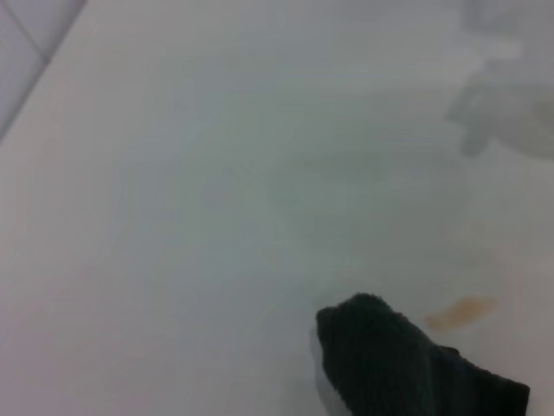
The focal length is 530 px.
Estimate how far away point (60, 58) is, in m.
0.41
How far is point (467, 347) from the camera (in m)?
0.22
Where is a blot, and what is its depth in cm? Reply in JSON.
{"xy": [468, 309], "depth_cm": 23.3}
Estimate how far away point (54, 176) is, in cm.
33.8
